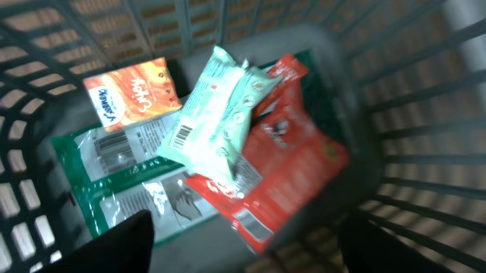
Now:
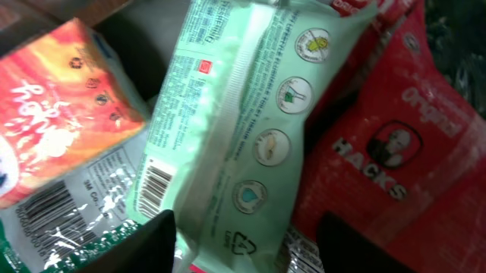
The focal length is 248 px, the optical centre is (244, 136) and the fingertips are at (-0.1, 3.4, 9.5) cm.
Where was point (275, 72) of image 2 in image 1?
[242, 92]
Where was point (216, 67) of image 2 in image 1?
[219, 87]
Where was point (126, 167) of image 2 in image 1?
[161, 128]
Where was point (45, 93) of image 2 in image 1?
[145, 84]
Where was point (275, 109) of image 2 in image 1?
[241, 104]
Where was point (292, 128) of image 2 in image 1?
[247, 111]
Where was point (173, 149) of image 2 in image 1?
[195, 117]
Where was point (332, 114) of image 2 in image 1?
[262, 114]
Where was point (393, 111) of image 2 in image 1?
[283, 113]
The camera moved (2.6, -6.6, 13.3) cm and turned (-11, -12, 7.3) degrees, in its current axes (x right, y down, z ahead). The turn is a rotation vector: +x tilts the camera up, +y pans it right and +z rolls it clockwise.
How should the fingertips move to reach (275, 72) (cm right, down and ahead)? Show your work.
Same point in image 1: (242, 92)
Lens distortion: small
With the camera's turn undone = (242, 92) rotated by (11, 12, -7.3) degrees = (287, 36)
Shift in y = 36 - 72 = -36 px
Pixels from centre = 36 - 136 = -100 px
Depth = (focal length · move down - pixels from centre · move ahead) / shift = (248 · (-6.6) - (-100) · 13.3) / (-36) = (-1636.8 - (-1330)) / (-36) = -306.8 / (-36) = 8.5 cm
Right of the camera = (x - centre x) · depth / focal length = (275 - 244) · 8.5 / 248 = 1.1 cm
Down from the camera = (y - centre y) · depth / focal length = (72 - 136) · 8.5 / 248 = -2.2 cm
Offset = (right, down, depth) - fingertips = (1.1, -2.2, 8.5) - (-0.1, 3.4, 9.5) = (1.2, -5.6, -1.0) cm
Is that point where the fingertips would close? no
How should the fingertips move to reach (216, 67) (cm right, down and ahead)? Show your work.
Same point in image 1: (219, 87)
Lens distortion: too large to triangulate
Depth by eye ≈ 9.6 cm
Right of the camera = (x - centre x) · depth / focal length = (216 - 244) · 9.6 / 248 = -1.1 cm
Down from the camera = (y - centre y) · depth / focal length = (67 - 136) · 9.6 / 248 = -2.7 cm
Offset = (right, down, depth) - fingertips = (-1.1, -2.7, 9.6) - (-0.1, 3.4, 9.5) = (-1.0, -6.1, 0.1) cm
Is that point where the fingertips would close? no
